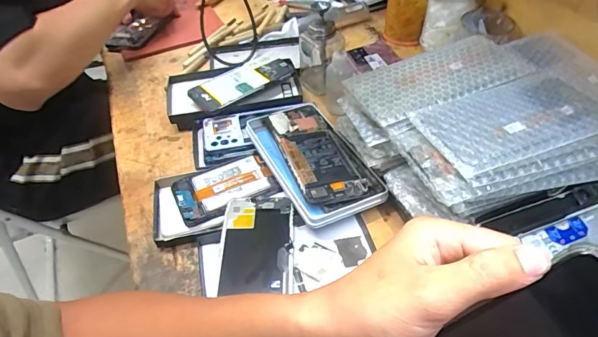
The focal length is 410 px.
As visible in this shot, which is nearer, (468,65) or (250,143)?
(468,65)

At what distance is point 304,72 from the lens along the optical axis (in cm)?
64.4

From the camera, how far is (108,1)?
583mm

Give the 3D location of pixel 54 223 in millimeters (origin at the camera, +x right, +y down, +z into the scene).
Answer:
(-501, 113, 816)

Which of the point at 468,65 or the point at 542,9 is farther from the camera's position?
the point at 542,9

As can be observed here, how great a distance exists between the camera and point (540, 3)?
0.53 m

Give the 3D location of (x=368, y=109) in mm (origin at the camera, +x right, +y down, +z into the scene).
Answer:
(66, -57, 403)

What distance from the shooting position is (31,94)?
1.645ft

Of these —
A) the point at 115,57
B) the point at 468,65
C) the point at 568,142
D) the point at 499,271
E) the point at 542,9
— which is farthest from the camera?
the point at 115,57

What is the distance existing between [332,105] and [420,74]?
16.9 centimetres

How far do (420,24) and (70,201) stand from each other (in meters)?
0.71

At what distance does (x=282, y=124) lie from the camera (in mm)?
509

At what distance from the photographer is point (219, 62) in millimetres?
694

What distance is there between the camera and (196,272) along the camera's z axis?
1.362ft

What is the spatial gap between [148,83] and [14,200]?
0.34 m

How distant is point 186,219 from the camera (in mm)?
437

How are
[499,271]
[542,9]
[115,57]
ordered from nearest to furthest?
1. [499,271]
2. [542,9]
3. [115,57]

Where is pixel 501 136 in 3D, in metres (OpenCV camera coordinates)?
(0.171, -0.026, 0.355)

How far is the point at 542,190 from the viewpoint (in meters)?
0.35

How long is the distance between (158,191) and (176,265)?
0.11m

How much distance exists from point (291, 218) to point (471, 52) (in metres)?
0.26

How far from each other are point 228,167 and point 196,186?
46mm

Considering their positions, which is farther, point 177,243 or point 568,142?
point 177,243
